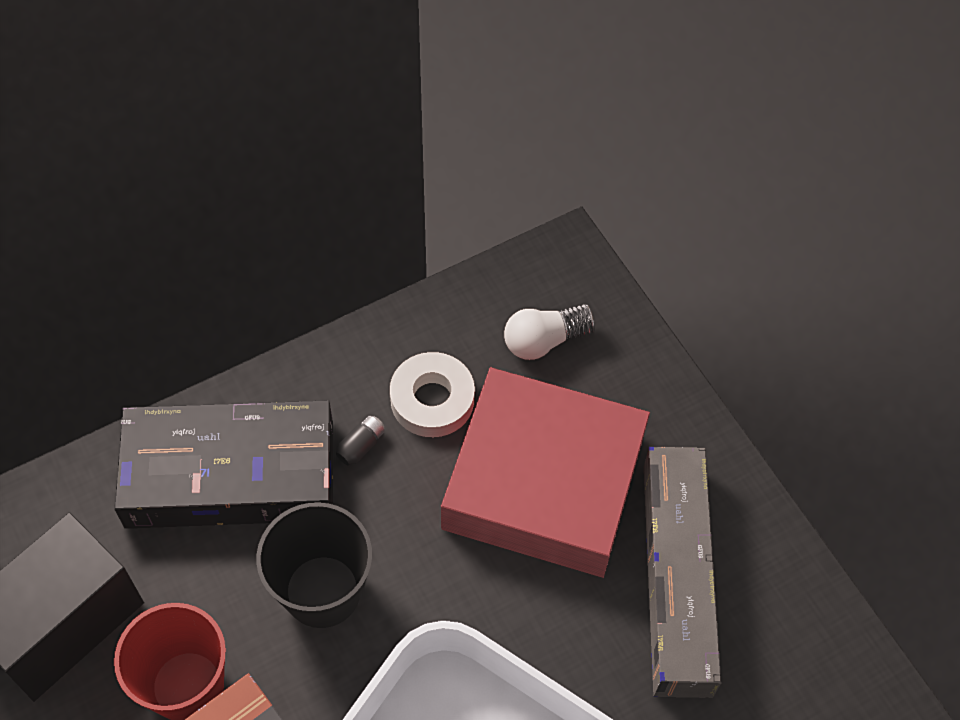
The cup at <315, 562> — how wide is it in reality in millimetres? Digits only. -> 87
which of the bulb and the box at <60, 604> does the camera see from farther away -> bulb
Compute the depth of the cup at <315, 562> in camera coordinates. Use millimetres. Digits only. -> 1104
